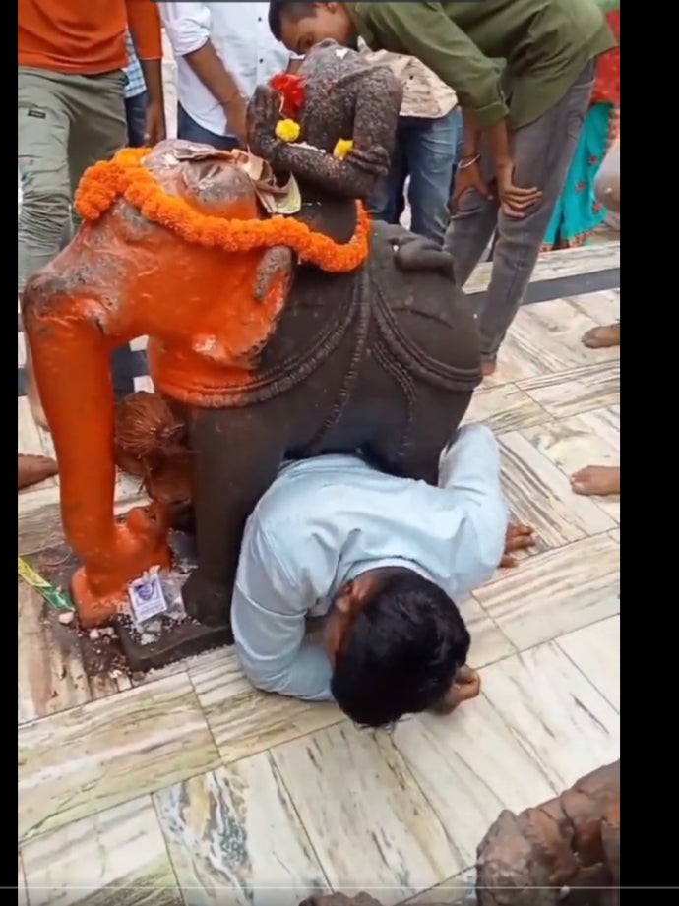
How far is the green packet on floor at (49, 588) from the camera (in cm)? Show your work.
Endpoints: (17, 563), (73, 610)
True size ~ 13.2 cm
Apparent size = sqrt((73 - 17)**2 + (610 - 563)**2) = 73 px
Focal length ~ 870 px
Depth = focal length * true size / apparent size = 870 * 13.2 / 73 = 157.3 cm
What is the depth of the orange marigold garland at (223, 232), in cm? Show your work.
Endpoints: (81, 179), (369, 238)
True size ~ 37.5 cm
Apparent size = sqrt((369 - 81)**2 + (238 - 179)**2) = 294 px
Depth = focal length * true size / apparent size = 870 * 37.5 / 294 = 111.0 cm
